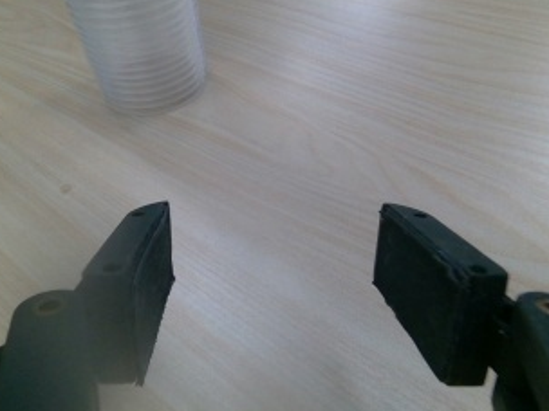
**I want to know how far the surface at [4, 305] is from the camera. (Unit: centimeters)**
~15.7 cm

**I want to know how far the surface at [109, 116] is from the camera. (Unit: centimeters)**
~23.4 cm

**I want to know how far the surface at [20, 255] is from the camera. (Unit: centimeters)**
~17.3 cm

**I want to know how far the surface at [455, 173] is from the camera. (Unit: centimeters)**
~19.8 cm

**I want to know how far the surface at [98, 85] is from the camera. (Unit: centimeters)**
~23.5 cm

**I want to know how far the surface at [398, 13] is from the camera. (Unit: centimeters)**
~29.6 cm

